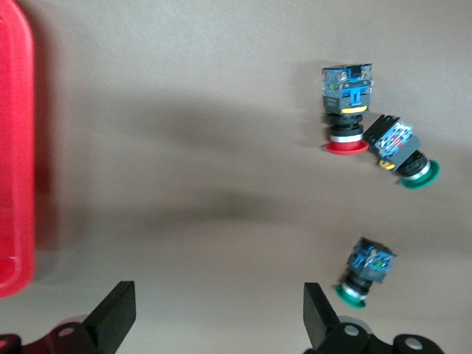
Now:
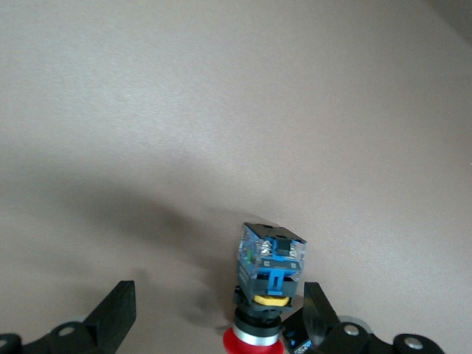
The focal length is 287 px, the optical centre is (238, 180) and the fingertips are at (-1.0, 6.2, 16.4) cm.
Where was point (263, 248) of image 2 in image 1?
[342, 76]
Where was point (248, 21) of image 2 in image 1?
out of view
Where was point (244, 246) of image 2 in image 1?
[327, 84]
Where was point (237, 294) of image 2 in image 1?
[329, 116]
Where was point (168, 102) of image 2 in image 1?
out of view
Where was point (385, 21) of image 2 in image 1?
out of view
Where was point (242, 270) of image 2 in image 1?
[329, 99]
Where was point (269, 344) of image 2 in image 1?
[357, 139]
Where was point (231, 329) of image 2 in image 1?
[331, 141]
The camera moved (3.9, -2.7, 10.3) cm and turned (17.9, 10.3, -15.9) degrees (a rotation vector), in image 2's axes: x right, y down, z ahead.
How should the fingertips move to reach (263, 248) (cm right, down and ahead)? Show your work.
In image 1: (342, 76)
Lens distortion: small
Corrected for the turn = (342, 76) rotated by (-17.9, -10.3, 15.9) degrees = (294, 194)
Parallax in y = 194 - 248 = -54 px
Pixels from centre = 194 - 180 = 14 px
Depth = (focal length × move down - pixels from centre × move ahead) / parallax = (287 × (-2.7) - 14 × 10.3) / (-54) = (-774.9 - 144.2) / (-54) = -919.1 / (-54) = 17.0 cm
Right of the camera = (x - centre x) × depth / focal length = (263 - 238) × 17.0 / 287 = 1.5 cm
Down from the camera = (y - centre y) × depth / focal length = (248 - 180) × 17.0 / 287 = 4.0 cm
From the fingertips = (right, down, depth) - fingertips = (1.5, 4.0, 17.0) - (-1.0, 6.2, 16.4) = (2.5, -2.2, 0.6) cm
Between the fingers? no
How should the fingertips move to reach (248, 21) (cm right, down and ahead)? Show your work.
In image 1: out of view, so can't triangulate
Depth by eye ≈ 17.9 cm
Right of the camera = (x - centre x) × depth / focal length = (248 - 238) × 17.9 / 287 = 0.6 cm
Down from the camera = (y - centre y) × depth / focal length = (21 - 180) × 17.9 / 287 = -9.9 cm
From the fingertips = (right, down, depth) - fingertips = (0.6, -9.9, 17.9) - (-1.0, 6.2, 16.4) = (1.6, -16.1, 1.5) cm
Between the fingers? no
